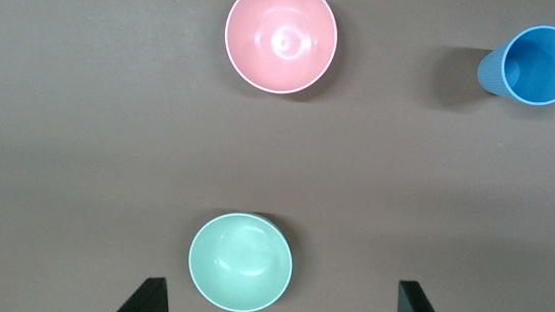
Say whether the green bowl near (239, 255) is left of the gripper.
Yep.

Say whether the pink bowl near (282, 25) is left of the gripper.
Yep.

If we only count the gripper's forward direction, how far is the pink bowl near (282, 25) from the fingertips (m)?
0.366 m or so.

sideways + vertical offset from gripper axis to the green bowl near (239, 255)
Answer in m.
You'd move 0.089 m left and 0.141 m down.

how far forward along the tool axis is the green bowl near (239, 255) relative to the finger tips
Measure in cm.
38.2 cm along the approach axis.

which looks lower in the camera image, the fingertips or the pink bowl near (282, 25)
In the camera image, the fingertips appear lower than the pink bowl near (282, 25).

